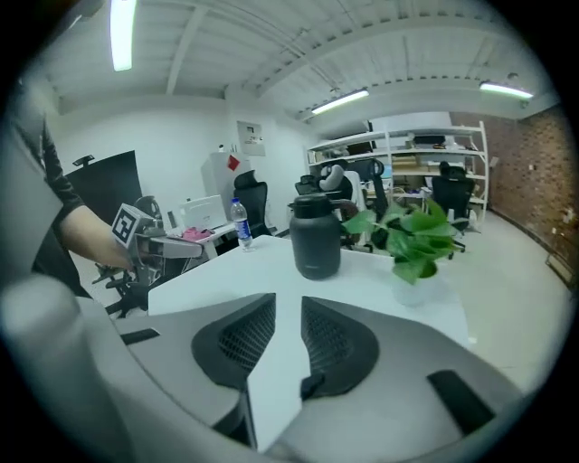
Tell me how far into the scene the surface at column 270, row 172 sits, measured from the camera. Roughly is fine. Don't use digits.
two hundred forty-eight centimetres
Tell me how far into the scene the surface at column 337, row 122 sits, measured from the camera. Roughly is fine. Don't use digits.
two hundred ninety-nine centimetres
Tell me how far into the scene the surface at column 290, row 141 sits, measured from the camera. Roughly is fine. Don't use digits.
two hundred eighty centimetres
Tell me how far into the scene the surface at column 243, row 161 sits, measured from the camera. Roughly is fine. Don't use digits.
one hundred sixty-two centimetres
